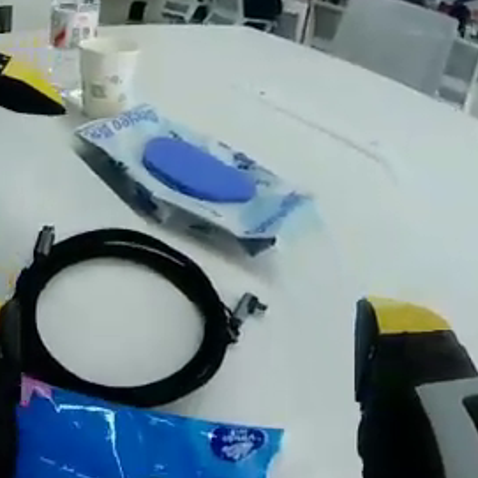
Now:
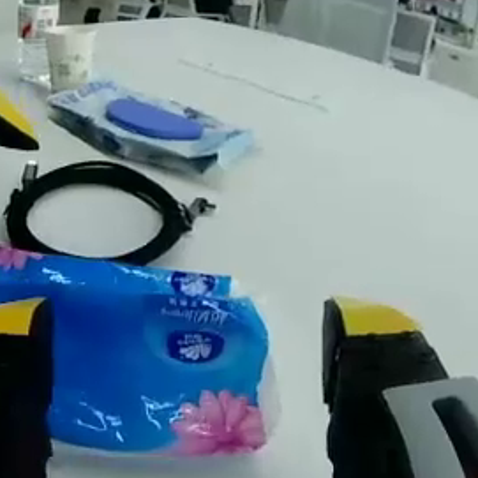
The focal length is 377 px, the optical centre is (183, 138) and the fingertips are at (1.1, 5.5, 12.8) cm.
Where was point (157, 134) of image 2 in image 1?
[202, 195]
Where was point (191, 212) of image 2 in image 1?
[238, 317]
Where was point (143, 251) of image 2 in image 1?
[179, 378]
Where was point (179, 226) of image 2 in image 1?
[222, 340]
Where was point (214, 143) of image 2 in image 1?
[269, 216]
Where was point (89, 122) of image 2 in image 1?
[122, 169]
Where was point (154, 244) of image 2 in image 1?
[192, 367]
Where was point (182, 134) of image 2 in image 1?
[231, 195]
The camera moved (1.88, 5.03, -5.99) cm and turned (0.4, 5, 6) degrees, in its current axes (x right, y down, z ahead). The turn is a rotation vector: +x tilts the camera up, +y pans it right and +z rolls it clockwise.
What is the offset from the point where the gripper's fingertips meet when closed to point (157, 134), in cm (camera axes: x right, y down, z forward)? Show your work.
In image 1: (202, 195)
Lens distortion: small
With the camera's turn undone = (202, 195) rotated by (-0.4, -5, -6) degrees = (175, 197)
Disparity in y = 197 - 134 = 63 px
Pixels from centre = 197 - 138 = 59 px
Depth = (focal length · move down - pixels from centre · move ahead) / disparity = (377 · 5.03 - 59 · (-5.99)) / 63 = (1896.31 - (-353.41)) / 63 = 2249.72 / 63 = 35.7 cm
Right of the camera = (x - centre x) · depth / focal length = (157 - 183) · 35.7 / 377 = -2.5 cm
Down from the camera = (y - centre y) · depth / focal length = (134 - 138) · 35.7 / 377 = -0.4 cm
From the fingertips = (right, down, depth) - fingertips = (-2.5, -0.4, 35.7) - (1.1, 5.5, 12.8) = (-3.6, -5.9, 22.9) cm
If I closed now, would that point be between the fingertips? no
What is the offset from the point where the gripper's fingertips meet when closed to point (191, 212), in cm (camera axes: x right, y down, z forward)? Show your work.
In image 1: (238, 317)
Lens distortion: too large to triangulate
Estimated depth ≈ 26.1 cm
Right of the camera = (x - centre x) · depth / focal length = (191 - 183) · 26.1 / 377 = 0.6 cm
Down from the camera = (y - centre y) · depth / focal length = (212 - 138) · 26.1 / 377 = 5.1 cm
From the fingertips = (right, down, depth) - fingertips = (0.6, 5.1, 26.1) - (1.1, 5.5, 12.8) = (-0.5, -0.4, 13.3) cm
If I closed now, would that point be between the fingertips? no
